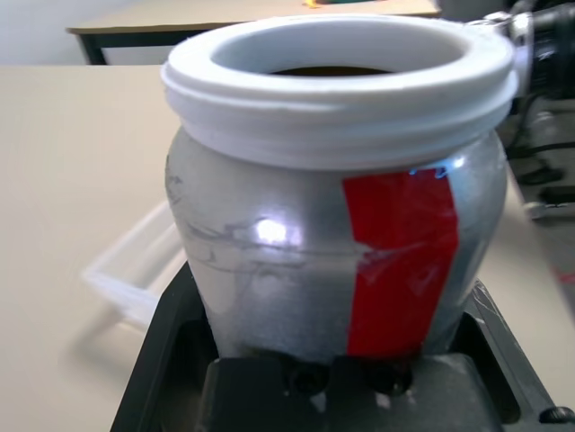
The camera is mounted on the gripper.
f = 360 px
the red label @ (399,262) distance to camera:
5.4 cm.
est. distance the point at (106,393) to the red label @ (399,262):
22.1 cm.
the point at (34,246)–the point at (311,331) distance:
34.3 cm.
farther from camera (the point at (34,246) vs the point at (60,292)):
The point at (34,246).
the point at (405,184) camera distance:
5.1 cm.
